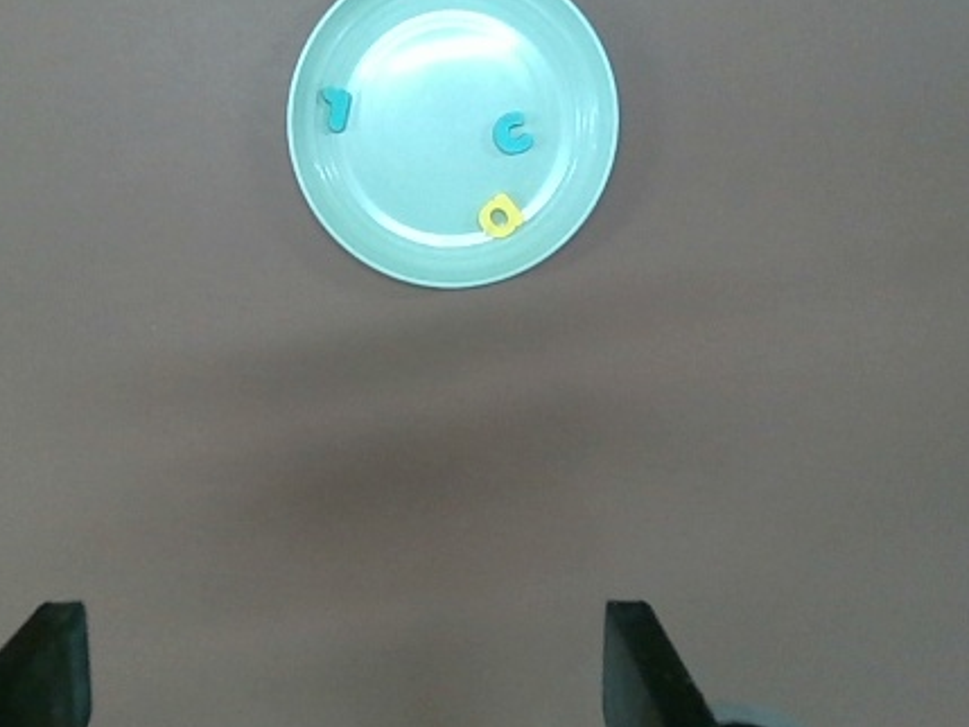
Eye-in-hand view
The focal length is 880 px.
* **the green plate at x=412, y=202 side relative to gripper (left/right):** Right.
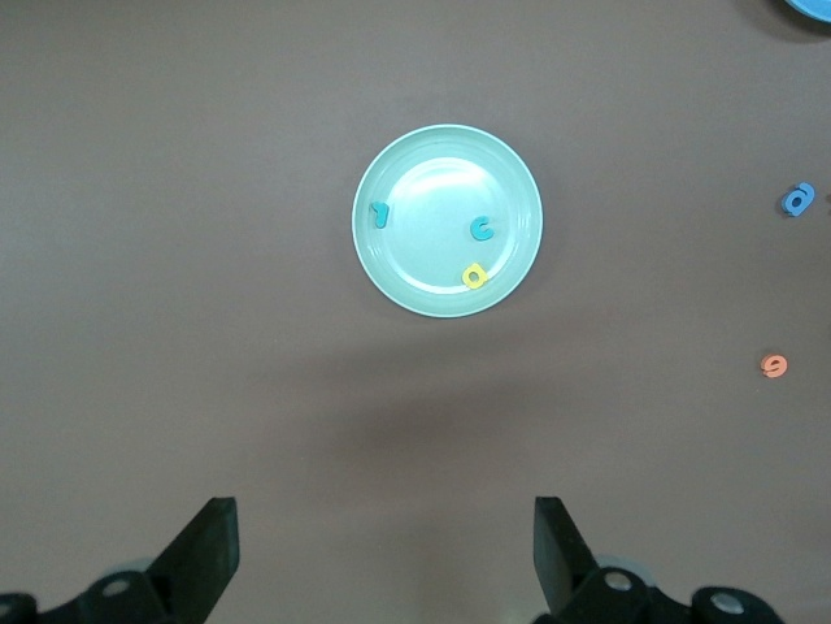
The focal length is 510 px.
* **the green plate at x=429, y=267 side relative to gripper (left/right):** Right.
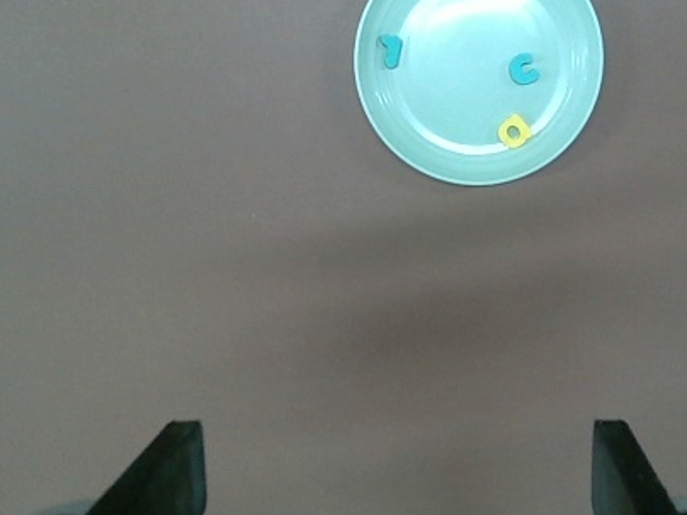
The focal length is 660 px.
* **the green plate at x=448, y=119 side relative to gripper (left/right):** Right.
